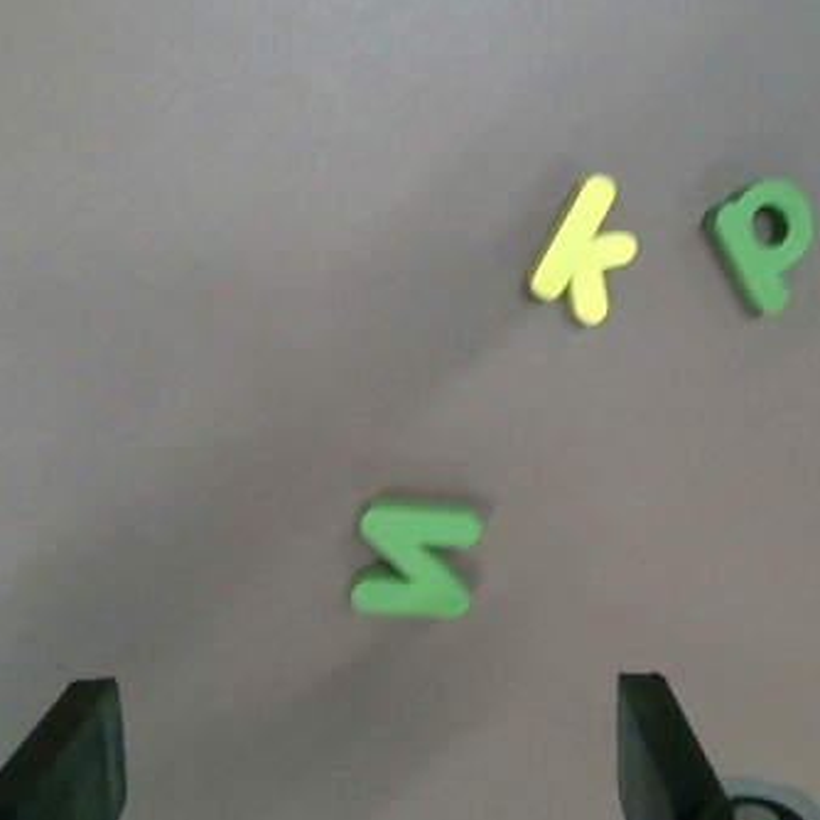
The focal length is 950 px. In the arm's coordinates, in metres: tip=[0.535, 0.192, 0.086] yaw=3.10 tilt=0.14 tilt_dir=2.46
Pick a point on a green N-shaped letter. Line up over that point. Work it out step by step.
Green N-shaped letter: pixel (418, 560)
Spot straight below the gripper: (352, 509)
Error right in the picture ≈ 0.018 m
Error up in the picture ≈ -0.012 m
Picture right, in the arm's axes = (cos(yaw), sin(yaw)) = (cos(3.10), sin(3.10)) = (-0.999, 0.042)
Picture up, in the arm's axes = (-sin(yaw), cos(yaw)) = (-0.042, -0.999)
Move = error right × picture right + error up × picture up = 0.018 × (-0.999, 0.042) + (-0.012) × (-0.042, -0.999) = (-0.017, 0.013) m
Target = tip + move = (0.535, 0.192) + (-0.017, 0.013) = (0.518, 0.205) m
Length of the move = √((-0.017)² + 0.013²) = 0.021 m
Lined up to begin with (within 0.02 m)? 0.021 ≥ 0.02, so no
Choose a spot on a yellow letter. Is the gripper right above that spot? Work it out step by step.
Yellow letter: pixel (578, 249)
Spot straight below the gripper: (352, 509)
Error right in the picture ≈ 0.059 m
Error up in the picture ≈ 0.070 m
Picture right, in the arm's axes = (cos(yaw), sin(yaw)) = (cos(3.10), sin(3.10)) = (-0.999, 0.042)
Picture up, in the arm's axes = (-sin(yaw), cos(yaw)) = (-0.042, -0.999)
Move = error right × picture right + error up × picture up = 0.059 × (-0.999, 0.042) + 0.070 × (-0.042, -0.999) = (-0.062, -0.067) m
Target = tip + move = (0.535, 0.192) + (-0.062, -0.067) = (0.473, 0.125) m
Length of the move = √((-0.062)² + (-0.067)²) = 0.091 m
Lined up (within 0.02 m)? 0.091 ≥ 0.02, so no
